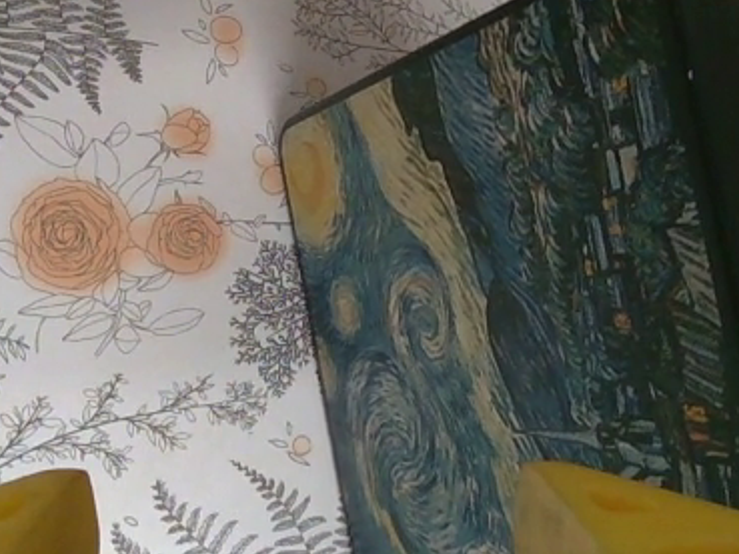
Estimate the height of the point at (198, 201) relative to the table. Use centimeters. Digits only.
0.0
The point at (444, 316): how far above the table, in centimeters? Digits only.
8.6
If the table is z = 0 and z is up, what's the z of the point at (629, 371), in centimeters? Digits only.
14.8
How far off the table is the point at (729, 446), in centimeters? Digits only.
16.9
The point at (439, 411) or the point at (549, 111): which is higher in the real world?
point at (549, 111)
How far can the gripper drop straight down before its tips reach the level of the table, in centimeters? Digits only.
19.1
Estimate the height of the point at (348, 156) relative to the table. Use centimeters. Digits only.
5.1
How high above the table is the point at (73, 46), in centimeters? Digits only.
0.0
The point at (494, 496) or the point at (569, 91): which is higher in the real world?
point at (569, 91)
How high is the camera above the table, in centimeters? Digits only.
28.0
